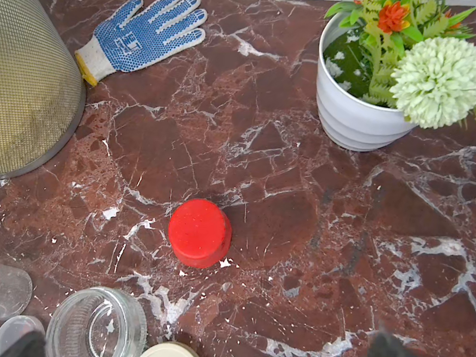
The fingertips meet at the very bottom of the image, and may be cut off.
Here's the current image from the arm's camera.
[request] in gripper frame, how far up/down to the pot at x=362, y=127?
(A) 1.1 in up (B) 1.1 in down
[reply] (B) 1.1 in down
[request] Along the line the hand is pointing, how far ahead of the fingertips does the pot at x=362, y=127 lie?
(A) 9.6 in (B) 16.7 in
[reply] (A) 9.6 in
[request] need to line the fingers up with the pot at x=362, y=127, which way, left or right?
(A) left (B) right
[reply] (B) right
